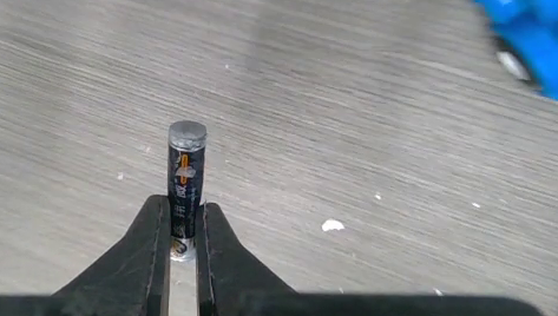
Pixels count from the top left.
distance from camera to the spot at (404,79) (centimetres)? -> 25.0 centimetres
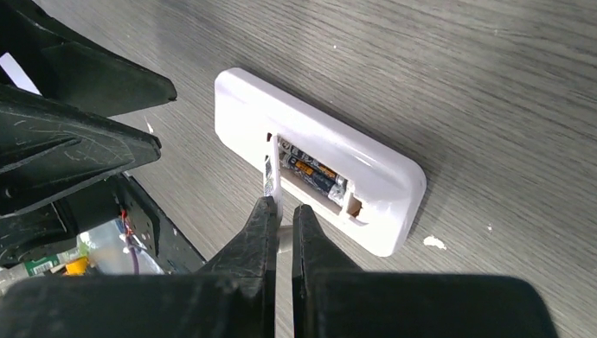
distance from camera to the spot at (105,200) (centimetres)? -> 45.2 centimetres
